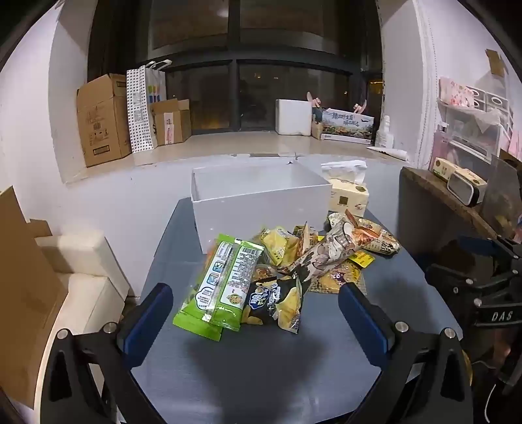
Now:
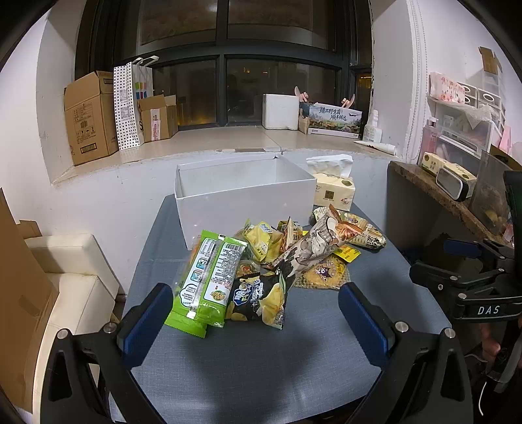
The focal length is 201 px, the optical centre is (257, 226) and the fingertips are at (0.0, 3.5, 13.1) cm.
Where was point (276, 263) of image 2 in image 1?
[292, 267]
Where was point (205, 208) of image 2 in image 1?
[221, 212]
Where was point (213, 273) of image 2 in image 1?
[230, 276]
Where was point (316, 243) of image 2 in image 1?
[333, 247]
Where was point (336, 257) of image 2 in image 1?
[351, 262]
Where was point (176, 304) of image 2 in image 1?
[191, 307]
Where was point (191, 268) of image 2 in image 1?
[207, 271]
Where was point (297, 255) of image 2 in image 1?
[314, 260]
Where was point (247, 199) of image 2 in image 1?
[263, 203]
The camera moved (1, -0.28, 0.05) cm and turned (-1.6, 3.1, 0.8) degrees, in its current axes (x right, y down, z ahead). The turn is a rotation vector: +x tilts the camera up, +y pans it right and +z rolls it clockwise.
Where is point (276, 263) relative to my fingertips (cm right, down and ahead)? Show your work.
Match in image 1: (292, 267)
Lens distortion: small
Corrected for the turn = (292, 267) rotated by (1.6, -3.1, -0.8) degrees = (281, 260)
Disparity in x = 281 - 276 = 5 px, too small to triangulate
Depth by eye ≈ 30.3 cm
Right of the camera = (x - centre x) × depth / focal length = (276 - 257) × 30.3 / 201 = 2.9 cm
Down from the camera = (y - centre y) × depth / focal length = (263 - 226) × 30.3 / 201 = 5.6 cm
From the fingertips = (right, down, depth) - fingertips = (2.9, 5.6, 30.3) - (0.0, 3.5, 13.1) = (2.9, 2.1, 17.2) cm
Between the fingers? no
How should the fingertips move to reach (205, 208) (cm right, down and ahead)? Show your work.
Match in image 1: (221, 212)
Lens distortion: small
Corrected for the turn = (221, 212) rotated by (1.6, -3.1, -0.8) degrees = (209, 207)
Disparity in x = 209 - 205 = 4 px, too small to triangulate
Depth by eye ≈ 34.9 cm
Right of the camera ≈ -9.2 cm
Down from the camera ≈ -3.0 cm
From the fingertips = (right, down, depth) - fingertips = (-9.2, -3.0, 34.9) - (0.0, 3.5, 13.1) = (-9.2, -6.5, 21.8) cm
Between the fingers? no
